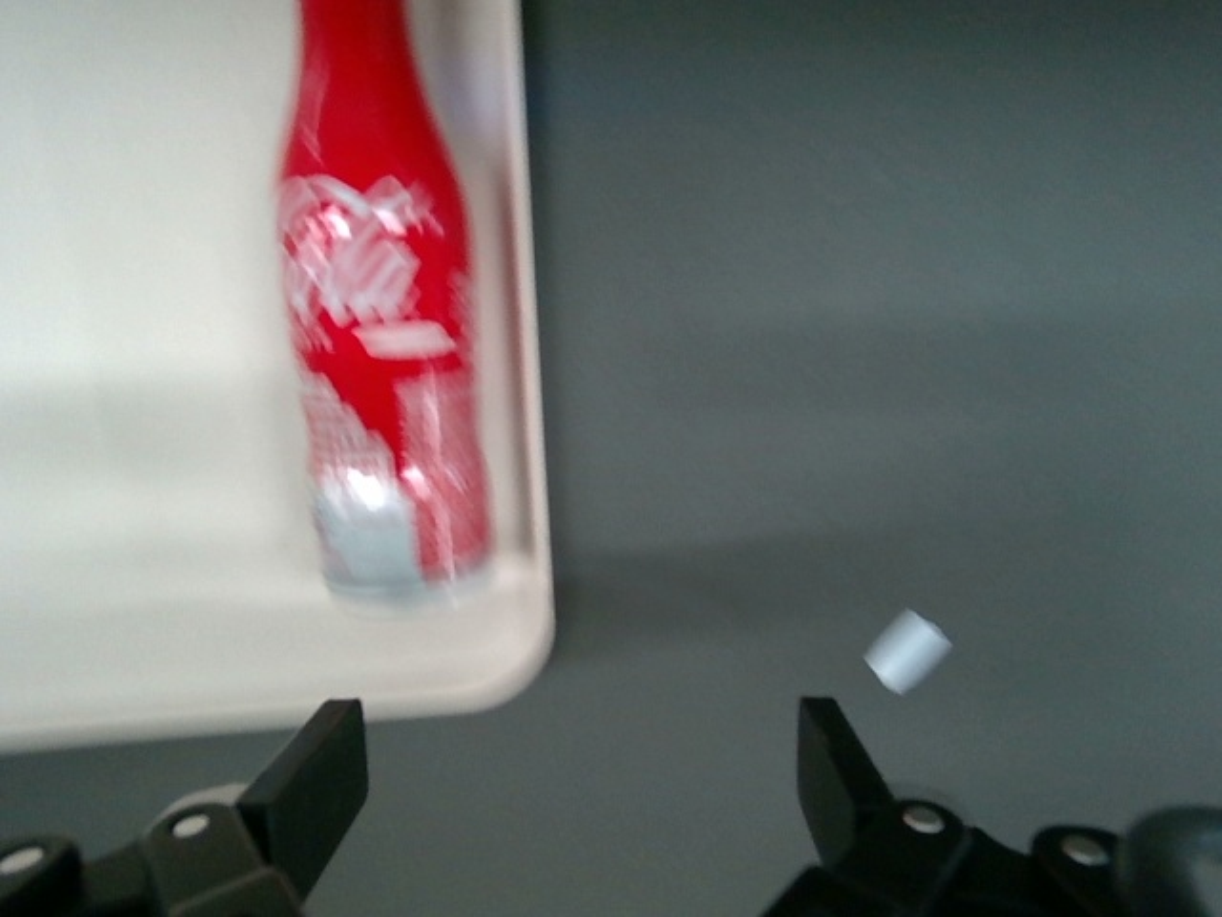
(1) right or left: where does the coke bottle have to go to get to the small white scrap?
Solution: right
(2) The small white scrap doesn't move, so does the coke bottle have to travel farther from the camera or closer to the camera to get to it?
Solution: farther
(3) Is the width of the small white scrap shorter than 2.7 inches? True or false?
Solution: true
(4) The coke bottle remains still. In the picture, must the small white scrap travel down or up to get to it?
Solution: up
